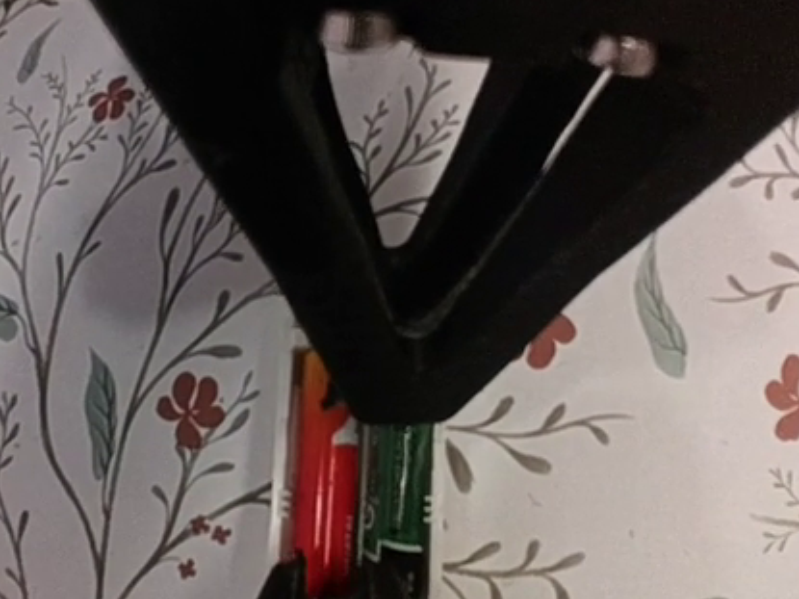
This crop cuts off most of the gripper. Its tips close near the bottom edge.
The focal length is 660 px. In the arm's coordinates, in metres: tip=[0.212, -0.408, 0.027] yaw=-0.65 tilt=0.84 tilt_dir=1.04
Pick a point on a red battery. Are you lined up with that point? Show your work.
Red battery: at (328, 438)
Spot straight below the gripper: (339, 583)
Gap right in the picture ≈ -0.002 m
Gap up in the picture ≈ 0.025 m
Picture right, in the arm's axes = (cos(yaw), sin(yaw)) = (cos(-0.65), sin(-0.65)) = (0.796, -0.605)
Picture up, in the arm's axes = (-sin(yaw), cos(yaw)) = (0.605, 0.796)
Move = gap right × picture right + gap up × picture up = -0.002 × (0.796, -0.605) + 0.025 × (0.605, 0.796) = (0.014, 0.021) m
Goal = tip + move = (0.212, -0.408) + (0.014, 0.021) = (0.226, -0.387) m
Distance to move = √(0.014² + 0.021²) = 0.025 m
Lined up (within 0.02 m)? 0.025 ≥ 0.02, so no
